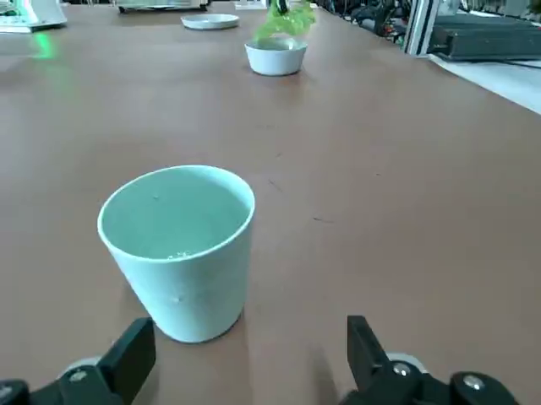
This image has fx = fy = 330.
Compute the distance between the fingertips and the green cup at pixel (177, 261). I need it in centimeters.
4.8 centimetres
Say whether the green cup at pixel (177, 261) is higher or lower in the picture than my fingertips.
higher
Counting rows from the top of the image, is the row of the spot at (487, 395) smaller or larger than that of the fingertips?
larger
